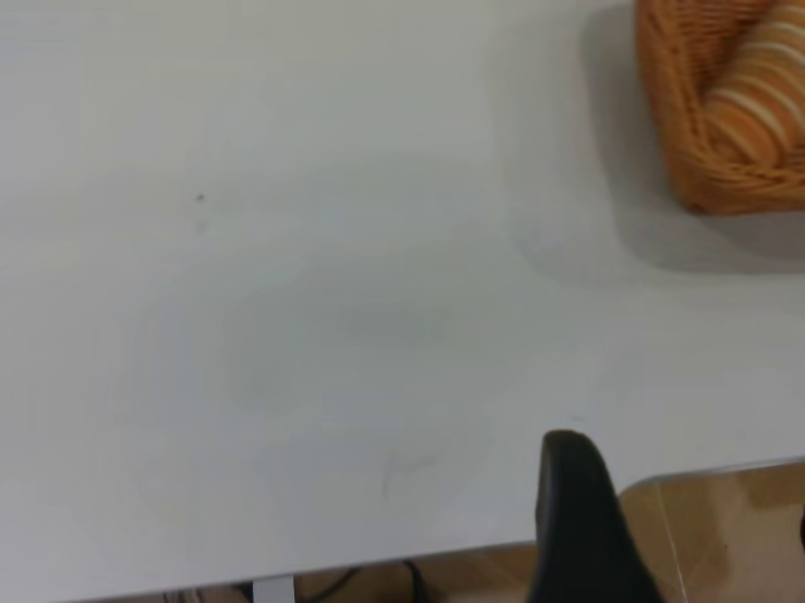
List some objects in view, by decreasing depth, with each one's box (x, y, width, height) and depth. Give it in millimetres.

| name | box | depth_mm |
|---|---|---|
| striped bread loaf | [704, 0, 101, 167] | 437 |
| brown wicker basket | [636, 0, 169, 215] | 414 |

